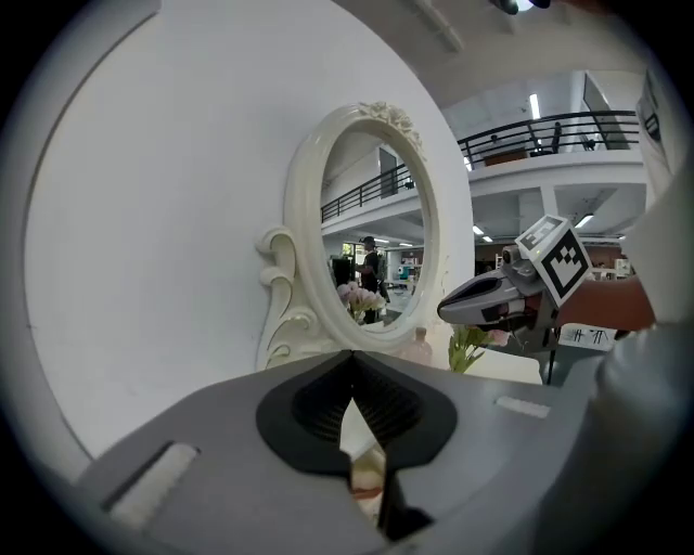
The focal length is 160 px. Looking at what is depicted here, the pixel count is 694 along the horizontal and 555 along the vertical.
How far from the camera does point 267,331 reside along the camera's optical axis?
237mm

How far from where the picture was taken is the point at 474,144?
210.0cm

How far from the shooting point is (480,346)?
288 mm

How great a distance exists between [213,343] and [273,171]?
0.306 metres

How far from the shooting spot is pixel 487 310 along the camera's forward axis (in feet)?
0.509

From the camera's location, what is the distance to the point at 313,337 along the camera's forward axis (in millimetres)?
273

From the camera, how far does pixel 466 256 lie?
83.8 centimetres

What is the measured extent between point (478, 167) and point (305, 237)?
11.604 ft

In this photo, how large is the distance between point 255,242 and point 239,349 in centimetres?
18.1

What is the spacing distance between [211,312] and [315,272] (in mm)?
177

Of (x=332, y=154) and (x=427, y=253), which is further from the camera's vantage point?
(x=427, y=253)

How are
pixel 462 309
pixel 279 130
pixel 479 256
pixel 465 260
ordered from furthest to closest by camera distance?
pixel 479 256 > pixel 465 260 > pixel 279 130 > pixel 462 309

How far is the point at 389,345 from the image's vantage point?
15.04 inches

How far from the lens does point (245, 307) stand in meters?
0.239

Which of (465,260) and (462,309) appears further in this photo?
(465,260)

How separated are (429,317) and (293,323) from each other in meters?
0.442

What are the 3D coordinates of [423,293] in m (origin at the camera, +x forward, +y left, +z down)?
(0.528, -0.253, 0.062)

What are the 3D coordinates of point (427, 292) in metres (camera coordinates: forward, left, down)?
(0.519, -0.265, 0.058)

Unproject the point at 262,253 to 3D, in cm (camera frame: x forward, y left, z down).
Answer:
(25.0, 14.1, -3.6)

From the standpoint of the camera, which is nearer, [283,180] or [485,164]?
[283,180]

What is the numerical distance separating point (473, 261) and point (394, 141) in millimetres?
991

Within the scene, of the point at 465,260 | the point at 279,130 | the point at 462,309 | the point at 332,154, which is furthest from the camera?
the point at 465,260

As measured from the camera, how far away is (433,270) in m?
0.533
